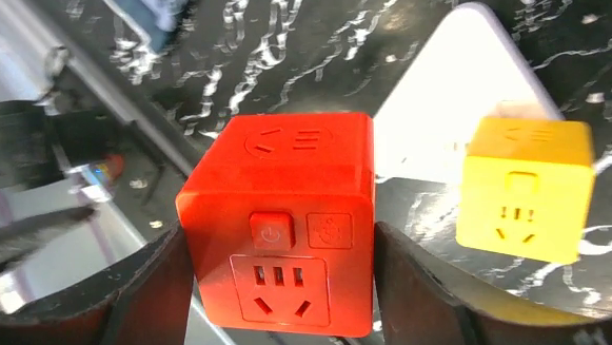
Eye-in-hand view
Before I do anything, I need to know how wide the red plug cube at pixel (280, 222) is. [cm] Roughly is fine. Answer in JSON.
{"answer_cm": 6}
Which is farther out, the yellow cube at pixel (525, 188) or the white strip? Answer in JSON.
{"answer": "white strip"}
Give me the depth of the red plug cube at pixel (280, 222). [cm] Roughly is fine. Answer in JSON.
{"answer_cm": 12}
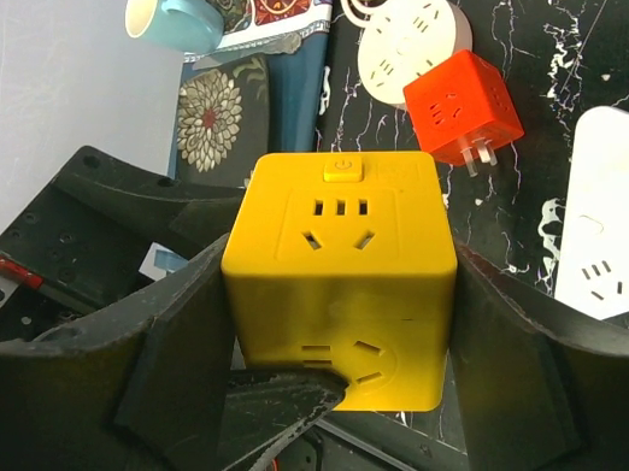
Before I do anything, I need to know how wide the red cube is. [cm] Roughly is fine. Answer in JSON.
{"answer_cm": 8}
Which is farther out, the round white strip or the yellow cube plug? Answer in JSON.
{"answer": "round white strip"}
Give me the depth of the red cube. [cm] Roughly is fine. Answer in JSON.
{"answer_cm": 32}
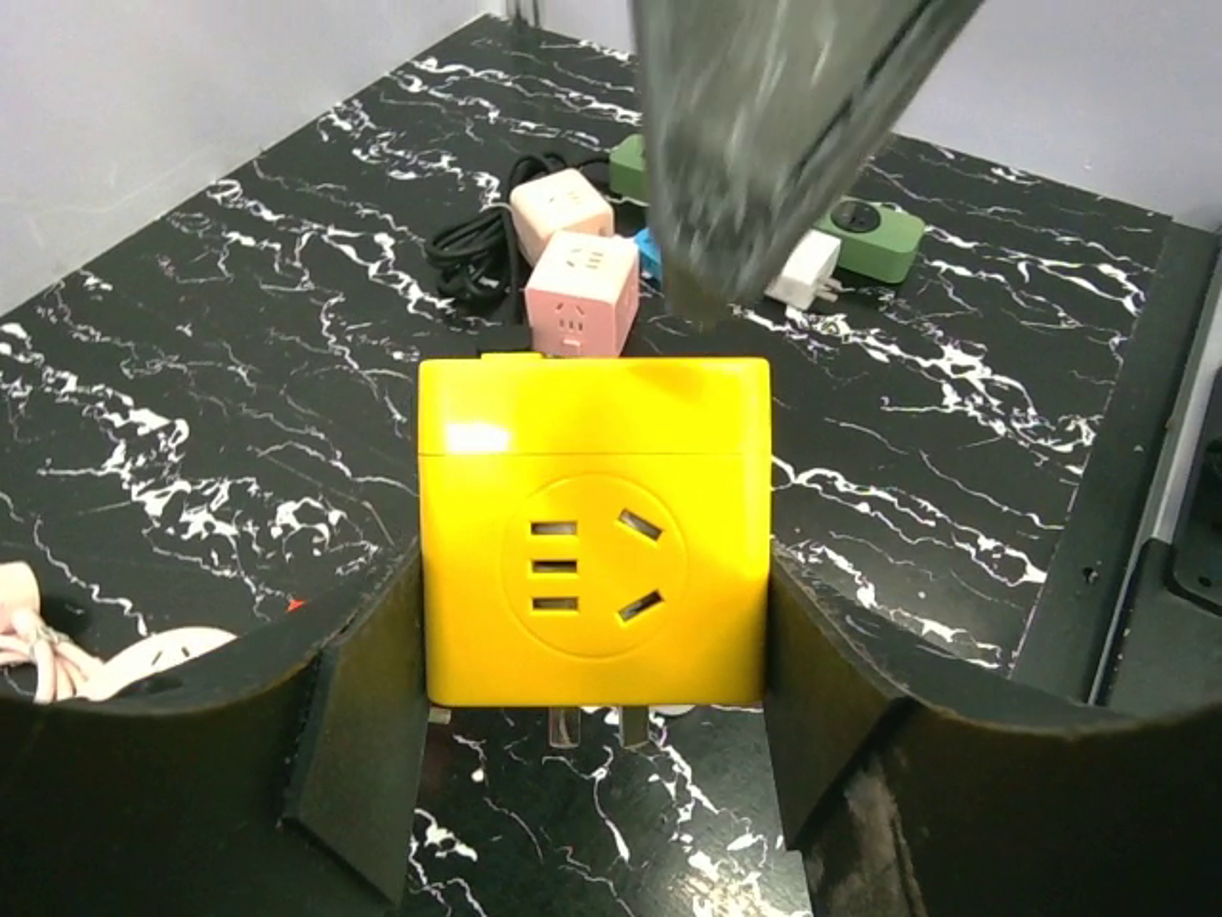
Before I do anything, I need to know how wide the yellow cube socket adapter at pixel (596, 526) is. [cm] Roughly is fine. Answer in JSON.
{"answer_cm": 6}
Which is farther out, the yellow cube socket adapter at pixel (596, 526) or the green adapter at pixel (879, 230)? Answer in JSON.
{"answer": "green adapter"}
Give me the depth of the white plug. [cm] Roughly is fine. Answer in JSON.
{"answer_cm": 51}
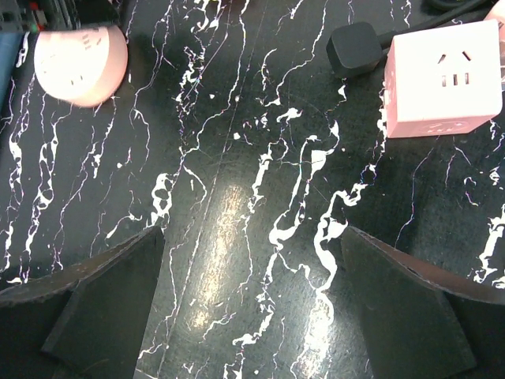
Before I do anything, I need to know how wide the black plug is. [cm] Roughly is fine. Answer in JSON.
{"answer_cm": 4}
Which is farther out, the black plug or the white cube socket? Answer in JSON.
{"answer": "black plug"}
